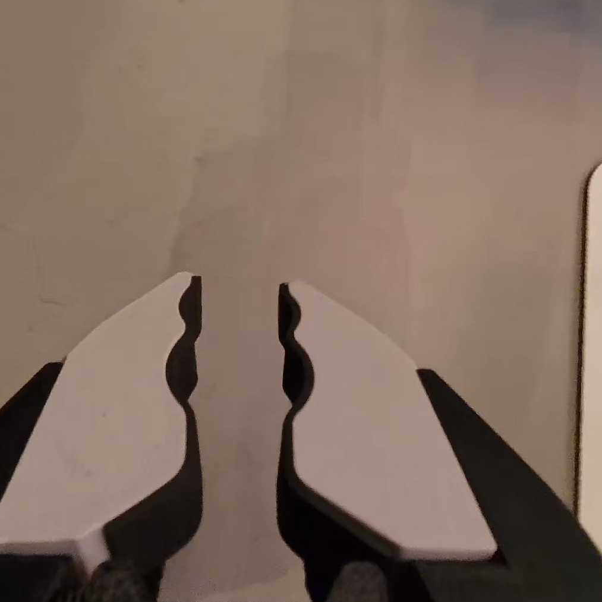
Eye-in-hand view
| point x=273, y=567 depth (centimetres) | 18.6 |
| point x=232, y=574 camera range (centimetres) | 18.1 |
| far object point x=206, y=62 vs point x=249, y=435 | point x=206, y=62 |
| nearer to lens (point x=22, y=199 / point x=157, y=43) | point x=22, y=199 |
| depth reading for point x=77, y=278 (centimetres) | 19.4 |
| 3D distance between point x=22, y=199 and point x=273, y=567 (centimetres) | 18.6 |
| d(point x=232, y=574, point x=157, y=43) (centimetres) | 24.3 |
